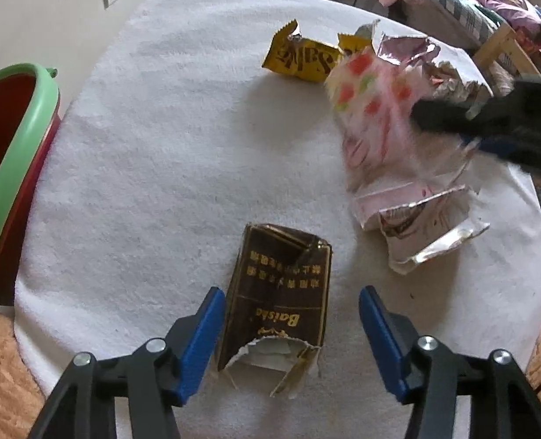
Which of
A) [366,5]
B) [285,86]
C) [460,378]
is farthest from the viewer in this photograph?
[366,5]

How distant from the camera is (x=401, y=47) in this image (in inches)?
7.92

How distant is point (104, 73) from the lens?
0.181 m

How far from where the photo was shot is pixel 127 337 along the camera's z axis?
0.123 metres

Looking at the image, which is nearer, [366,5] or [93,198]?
[93,198]

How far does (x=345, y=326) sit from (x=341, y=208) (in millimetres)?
74

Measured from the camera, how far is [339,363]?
0.137m

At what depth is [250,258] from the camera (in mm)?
137

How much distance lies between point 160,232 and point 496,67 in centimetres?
81.5

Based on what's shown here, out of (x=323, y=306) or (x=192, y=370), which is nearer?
(x=192, y=370)

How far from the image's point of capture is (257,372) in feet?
0.423

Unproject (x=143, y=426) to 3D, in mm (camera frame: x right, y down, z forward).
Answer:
(-31, 47, 44)

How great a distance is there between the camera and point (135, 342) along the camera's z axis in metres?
0.123

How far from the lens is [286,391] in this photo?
12.7 cm

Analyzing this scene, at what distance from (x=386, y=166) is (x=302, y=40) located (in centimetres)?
12.9

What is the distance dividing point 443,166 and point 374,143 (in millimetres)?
40

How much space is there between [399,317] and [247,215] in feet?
0.334

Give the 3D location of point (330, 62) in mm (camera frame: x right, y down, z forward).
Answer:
(44, -123, 181)

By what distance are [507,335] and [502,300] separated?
0.119 ft

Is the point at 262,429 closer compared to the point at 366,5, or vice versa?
the point at 262,429

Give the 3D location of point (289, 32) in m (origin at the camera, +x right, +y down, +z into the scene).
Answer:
(0.012, -0.154, 0.182)

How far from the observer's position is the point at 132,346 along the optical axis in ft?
0.399

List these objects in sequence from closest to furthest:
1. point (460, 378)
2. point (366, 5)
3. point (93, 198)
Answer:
point (460, 378), point (93, 198), point (366, 5)
